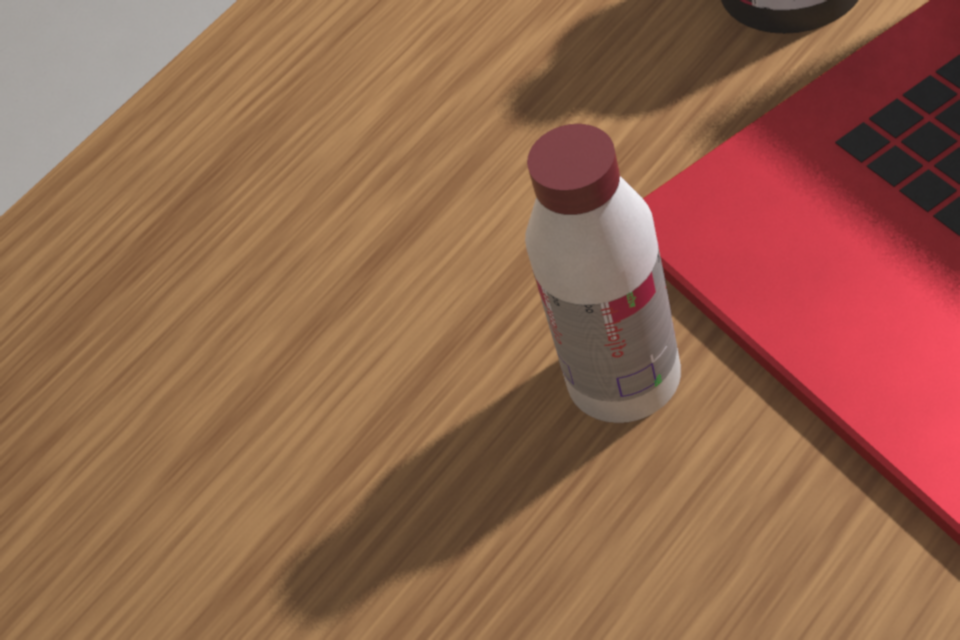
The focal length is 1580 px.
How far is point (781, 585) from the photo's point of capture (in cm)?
56.4

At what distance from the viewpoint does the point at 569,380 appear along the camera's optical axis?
0.614 m

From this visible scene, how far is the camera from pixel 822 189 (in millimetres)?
652

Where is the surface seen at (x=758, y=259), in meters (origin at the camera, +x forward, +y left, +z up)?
(0.638, -0.113, 0.024)

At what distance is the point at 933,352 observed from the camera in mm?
594

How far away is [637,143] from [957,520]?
235mm

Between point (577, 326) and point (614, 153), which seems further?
point (577, 326)

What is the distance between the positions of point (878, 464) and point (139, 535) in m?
0.291

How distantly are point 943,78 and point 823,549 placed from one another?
227 millimetres

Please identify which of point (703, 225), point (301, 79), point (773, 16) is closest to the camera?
point (703, 225)

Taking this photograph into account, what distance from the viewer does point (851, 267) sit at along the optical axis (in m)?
0.626

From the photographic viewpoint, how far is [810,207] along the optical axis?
0.648 meters

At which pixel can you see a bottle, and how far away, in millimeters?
[600,277], 547 millimeters

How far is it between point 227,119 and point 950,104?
339 millimetres

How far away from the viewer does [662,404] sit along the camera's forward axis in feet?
2.028

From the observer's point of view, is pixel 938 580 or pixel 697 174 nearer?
pixel 938 580

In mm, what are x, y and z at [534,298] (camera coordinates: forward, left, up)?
(665, -23, 9)

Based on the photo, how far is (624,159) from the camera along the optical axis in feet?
2.301
